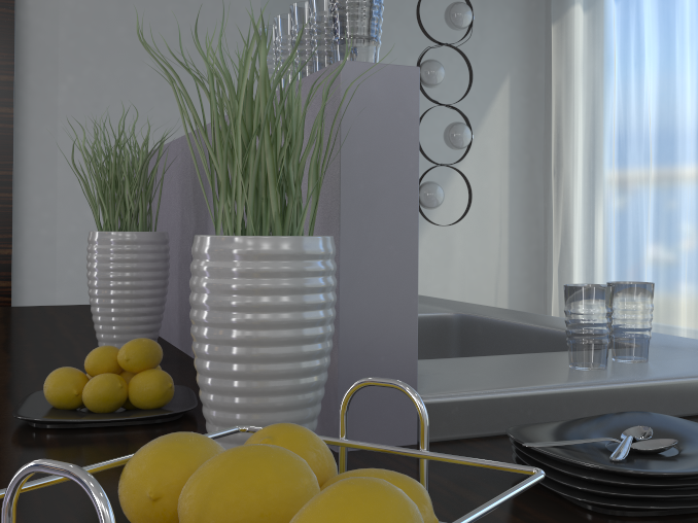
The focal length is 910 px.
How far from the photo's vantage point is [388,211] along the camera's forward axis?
1.06 m

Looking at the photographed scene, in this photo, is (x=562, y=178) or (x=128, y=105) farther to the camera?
(x=562, y=178)

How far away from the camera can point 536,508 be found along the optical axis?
2.73ft

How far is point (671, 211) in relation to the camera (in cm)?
479

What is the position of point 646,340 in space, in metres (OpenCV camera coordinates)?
(0.44, 0.12, 1.34)

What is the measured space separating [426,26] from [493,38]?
1.61 ft

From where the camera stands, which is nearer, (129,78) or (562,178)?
(129,78)

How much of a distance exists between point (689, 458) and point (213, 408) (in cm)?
46

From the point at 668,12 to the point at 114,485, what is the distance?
4.59m

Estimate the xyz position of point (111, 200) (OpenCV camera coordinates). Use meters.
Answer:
(-0.43, -0.11, 1.69)

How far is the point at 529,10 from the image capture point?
6.00 metres

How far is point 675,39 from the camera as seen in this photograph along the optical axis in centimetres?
475

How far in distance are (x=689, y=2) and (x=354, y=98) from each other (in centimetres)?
412

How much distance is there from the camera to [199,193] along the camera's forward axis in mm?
1770

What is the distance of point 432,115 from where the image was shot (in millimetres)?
5772

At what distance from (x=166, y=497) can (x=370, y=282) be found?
645 millimetres

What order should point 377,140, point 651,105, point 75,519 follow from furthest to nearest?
point 651,105 > point 377,140 > point 75,519

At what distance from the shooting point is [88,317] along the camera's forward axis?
2.63 m

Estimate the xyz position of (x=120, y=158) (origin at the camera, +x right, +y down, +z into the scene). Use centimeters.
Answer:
(-41, -19, 169)

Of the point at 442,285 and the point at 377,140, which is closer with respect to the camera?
the point at 377,140

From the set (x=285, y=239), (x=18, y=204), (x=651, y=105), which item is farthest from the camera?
(x=651, y=105)

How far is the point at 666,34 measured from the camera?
15.7ft

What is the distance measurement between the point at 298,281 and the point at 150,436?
0.37m
